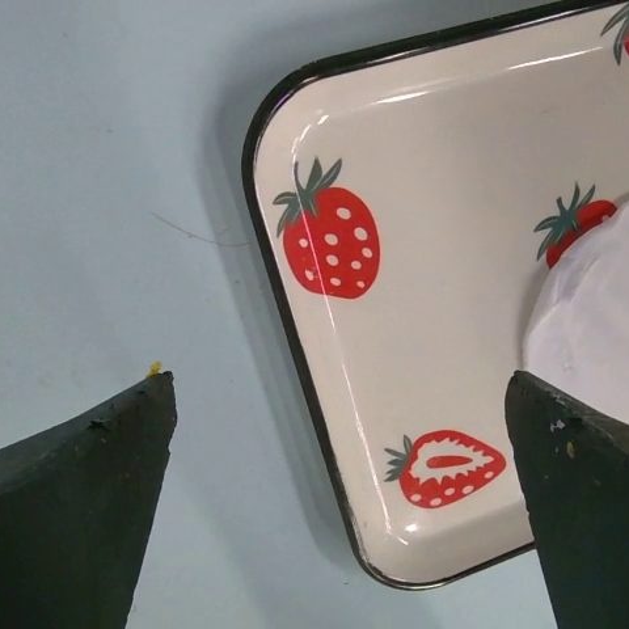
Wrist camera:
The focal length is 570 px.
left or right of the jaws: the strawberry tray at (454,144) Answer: From what I can see, right.
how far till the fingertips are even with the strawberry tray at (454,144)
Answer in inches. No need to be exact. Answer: Roughly 6 inches ahead of the tips.
